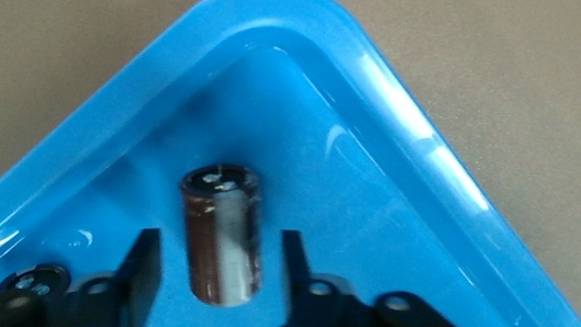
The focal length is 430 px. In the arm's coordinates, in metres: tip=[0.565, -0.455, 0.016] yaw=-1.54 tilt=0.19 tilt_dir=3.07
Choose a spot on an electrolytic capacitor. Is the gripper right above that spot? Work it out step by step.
Electrolytic capacitor: pixel (220, 236)
Going straight down, the gripper lands at: (219, 267)
Error right in the image ≈ 0.002 m
Error up in the image ≈ 0.018 m
Image right, in the arm's axes = (cos(yaw), sin(yaw)) = (cos(-1.54), sin(-1.54)) = (0.031, -1.000)
Image up, in the arm's axes = (-sin(yaw), cos(yaw)) = (1.000, 0.031)
Move = error right × image right + error up × image up = 0.002 × (0.031, -1.000) + 0.018 × (1.000, 0.031) = (0.018, -0.001) m
Target = tip + move = (0.565, -0.455) + (0.018, -0.001) = (0.583, -0.456) m
Length of the move = √(0.018² + (-0.001)²) = 0.018 m
Lined up (within 0.02 m)? 0.018 < 0.02, so yes
